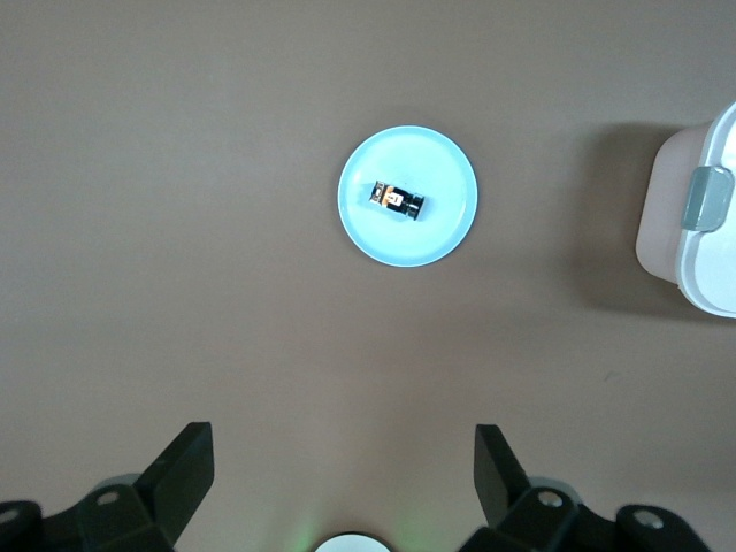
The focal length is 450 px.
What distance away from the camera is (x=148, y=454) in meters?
0.691

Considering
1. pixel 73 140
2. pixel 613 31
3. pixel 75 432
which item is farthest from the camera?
pixel 75 432

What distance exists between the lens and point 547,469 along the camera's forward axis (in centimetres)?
68.0

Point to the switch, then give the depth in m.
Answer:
[398,199], 0.570 m

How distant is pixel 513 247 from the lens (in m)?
0.620

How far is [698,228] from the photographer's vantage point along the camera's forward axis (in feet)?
1.503

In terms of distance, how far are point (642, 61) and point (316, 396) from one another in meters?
0.636

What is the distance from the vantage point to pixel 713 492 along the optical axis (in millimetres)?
680

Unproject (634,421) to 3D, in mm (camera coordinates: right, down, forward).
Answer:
(393, 211, 662)

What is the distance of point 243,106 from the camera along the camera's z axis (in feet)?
1.948

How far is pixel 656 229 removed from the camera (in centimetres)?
55.2

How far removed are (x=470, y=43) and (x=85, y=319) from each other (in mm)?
665

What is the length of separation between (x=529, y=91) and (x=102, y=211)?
1.991 feet

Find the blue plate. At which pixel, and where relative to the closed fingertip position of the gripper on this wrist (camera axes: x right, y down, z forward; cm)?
(437, 236), offset (10.1, -12.4, 44.9)

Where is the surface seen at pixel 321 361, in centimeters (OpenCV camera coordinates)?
(-7.4, 11.9, 65.6)

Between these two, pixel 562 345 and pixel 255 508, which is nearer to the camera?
pixel 562 345

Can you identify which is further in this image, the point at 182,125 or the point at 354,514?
the point at 354,514

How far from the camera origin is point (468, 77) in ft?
1.906

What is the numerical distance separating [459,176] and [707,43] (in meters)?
0.354
